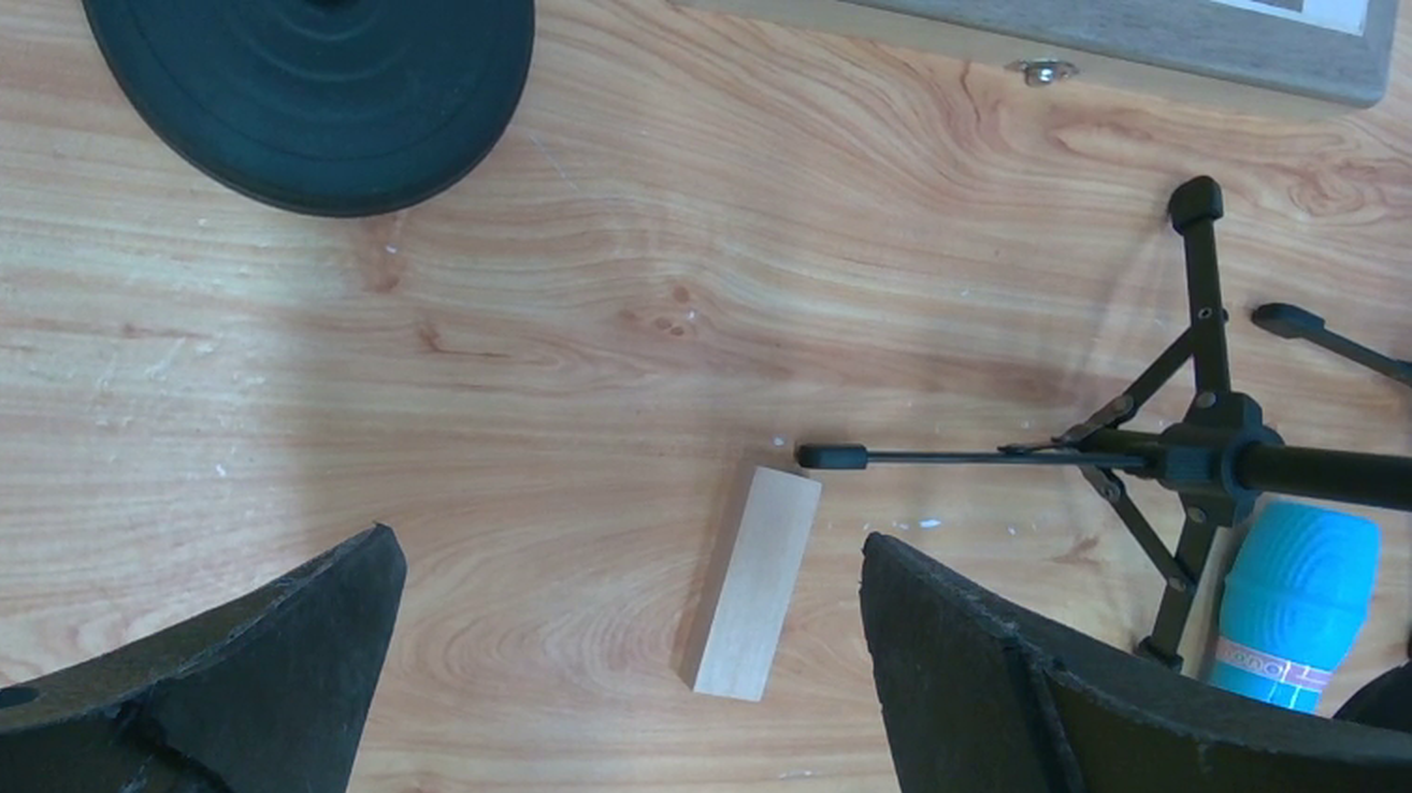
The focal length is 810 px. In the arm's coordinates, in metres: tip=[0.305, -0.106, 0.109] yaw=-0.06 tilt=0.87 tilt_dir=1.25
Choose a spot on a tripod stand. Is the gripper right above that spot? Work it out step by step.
Tripod stand: at (1216, 459)
Spot straight below the gripper: (527, 493)
Offset right in the image: about 0.195 m
Offset up in the image: about 0.013 m
Image right, in the arm's axes = (cos(yaw), sin(yaw)) = (cos(-0.06), sin(-0.06)) = (0.998, -0.060)
Image up, in the arm's axes = (-sin(yaw), cos(yaw)) = (0.060, 0.998)
Move = offset right * image right + offset up * image up = 0.195 * (0.998, -0.060) + 0.013 * (0.060, 0.998) = (0.195, 0.001) m
Target = tip + move = (0.305, -0.106) + (0.195, 0.001) = (0.500, -0.105) m
Distance to move = sqrt(0.195^2 + 0.001^2) = 0.195 m
Lined up (within 0.02 m)? 0.195 >= 0.02, so no
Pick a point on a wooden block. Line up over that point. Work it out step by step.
Wooden block: at (732, 646)
Spot straight below the gripper: (527, 493)
Offset right in the image: about 0.065 m
Offset up in the image: about -0.050 m
Image right, in the arm's axes = (cos(yaw), sin(yaw)) = (cos(-0.06), sin(-0.06)) = (0.998, -0.060)
Image up, in the arm's axes = (-sin(yaw), cos(yaw)) = (0.060, 0.998)
Move = offset right * image right + offset up * image up = 0.065 * (0.998, -0.060) + (-0.050) * (0.060, 0.998) = (0.062, -0.054) m
Target = tip + move = (0.305, -0.106) + (0.062, -0.054) = (0.367, -0.160) m
Distance to move = sqrt(0.062^2 + (-0.054)^2) = 0.082 m
Lined up before moving (within 0.02 m)? 0.082 >= 0.02, so no
